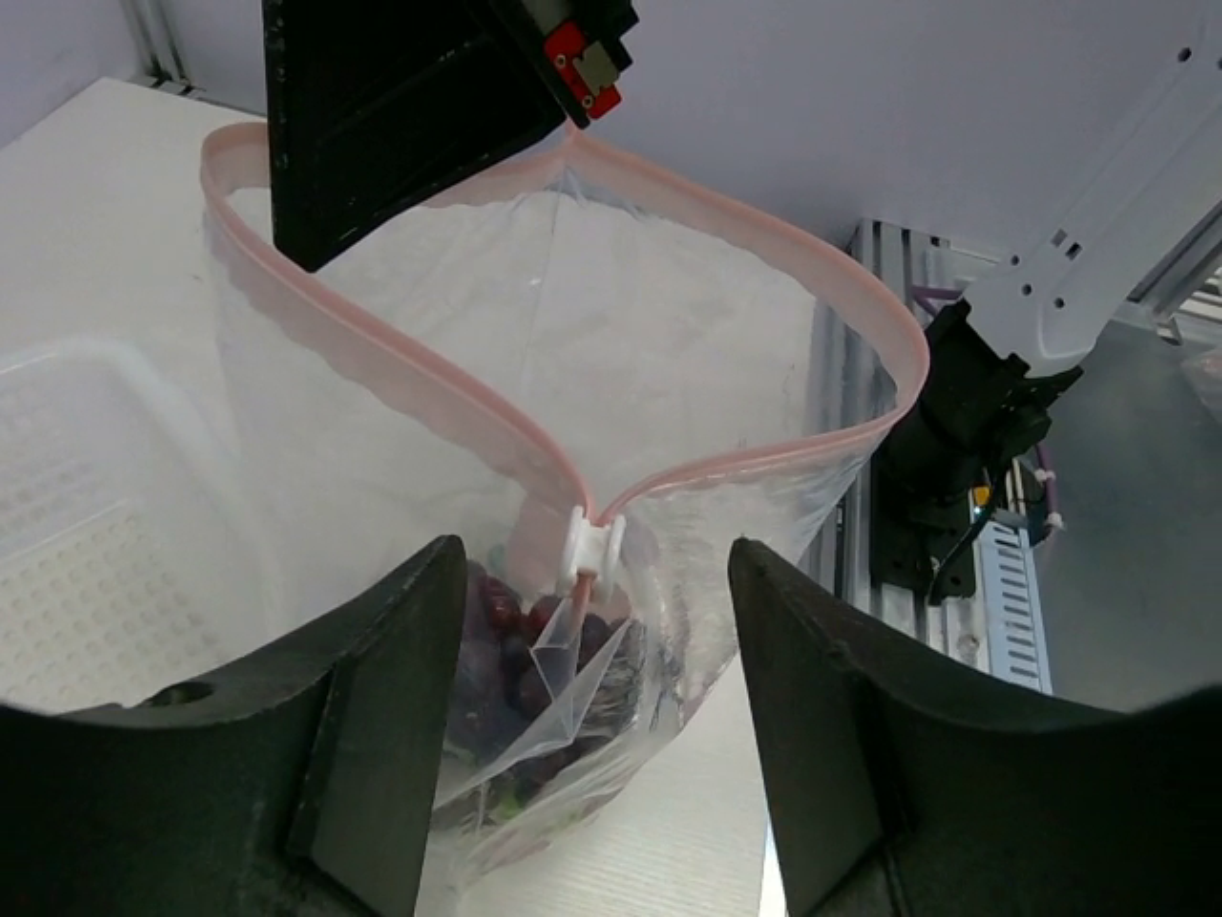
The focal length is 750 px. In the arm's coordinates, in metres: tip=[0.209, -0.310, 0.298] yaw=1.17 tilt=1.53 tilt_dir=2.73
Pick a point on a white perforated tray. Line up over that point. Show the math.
White perforated tray: at (138, 583)
Where the gripper would land: (534, 851)
Offset right in the picture ≈ -0.234 m
Offset up in the picture ≈ 0.130 m
Picture right, in the arm's axes = (cos(yaw), sin(yaw)) = (cos(1.17), sin(1.17)) = (0.390, 0.921)
Picture up, in the arm's axes = (-sin(yaw), cos(yaw)) = (-0.921, 0.390)
Move = offset right × picture right + offset up × picture up = -0.234 × (0.390, 0.921) + 0.130 × (-0.921, 0.390) = (-0.211, -0.165) m
Goal = tip + move = (0.209, -0.310) + (-0.211, -0.165) = (-0.002, -0.475) m
Length of the move = √((-0.211)² + (-0.165)²) = 0.268 m
Already lined up (within 0.02 m)? 0.268 ≥ 0.02, so no
